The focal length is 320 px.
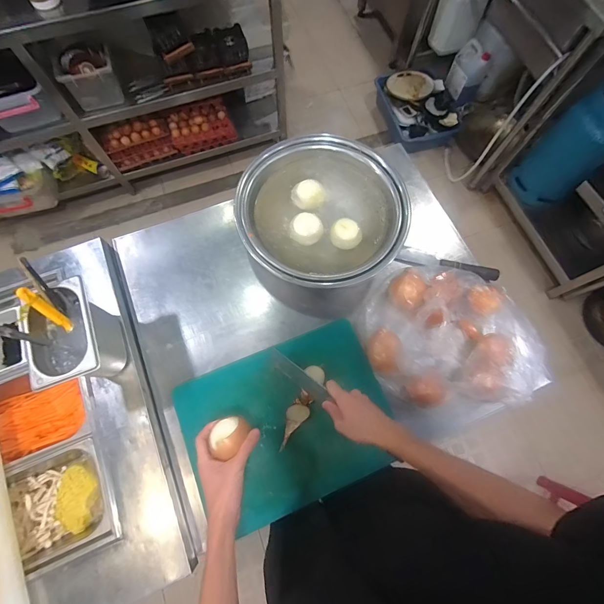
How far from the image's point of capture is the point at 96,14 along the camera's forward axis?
1.086 m

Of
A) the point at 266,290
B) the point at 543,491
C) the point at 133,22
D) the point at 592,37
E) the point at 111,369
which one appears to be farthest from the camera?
the point at 543,491

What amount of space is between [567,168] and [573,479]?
1297 millimetres

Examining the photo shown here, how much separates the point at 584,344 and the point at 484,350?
4.065 feet

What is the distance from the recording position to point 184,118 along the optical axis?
1480mm

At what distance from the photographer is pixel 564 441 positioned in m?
1.358

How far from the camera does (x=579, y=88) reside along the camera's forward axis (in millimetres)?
1167

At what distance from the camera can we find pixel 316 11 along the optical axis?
6.592ft

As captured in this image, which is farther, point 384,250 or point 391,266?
point 391,266

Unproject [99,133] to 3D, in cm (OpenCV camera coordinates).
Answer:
(-87.8, -73.2, 136.9)

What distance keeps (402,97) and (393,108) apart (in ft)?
0.230

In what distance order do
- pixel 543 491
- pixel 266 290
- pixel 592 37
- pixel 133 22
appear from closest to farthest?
1. pixel 266 290
2. pixel 592 37
3. pixel 133 22
4. pixel 543 491

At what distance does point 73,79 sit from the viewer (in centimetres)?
115.8

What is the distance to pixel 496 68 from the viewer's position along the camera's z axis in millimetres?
1739

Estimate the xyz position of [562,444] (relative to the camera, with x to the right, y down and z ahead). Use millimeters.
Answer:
(1115, 611, 1351)

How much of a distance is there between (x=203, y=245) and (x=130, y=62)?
1013mm

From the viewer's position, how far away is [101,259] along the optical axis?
72.0 centimetres

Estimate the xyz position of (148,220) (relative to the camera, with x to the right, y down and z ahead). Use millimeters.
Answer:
(-847, -449, 1742)

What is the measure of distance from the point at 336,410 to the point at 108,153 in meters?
1.567

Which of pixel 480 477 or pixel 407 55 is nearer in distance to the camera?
pixel 480 477

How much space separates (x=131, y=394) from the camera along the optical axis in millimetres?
631

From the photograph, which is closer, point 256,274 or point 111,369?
point 111,369

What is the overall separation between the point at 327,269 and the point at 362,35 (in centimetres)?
234.9
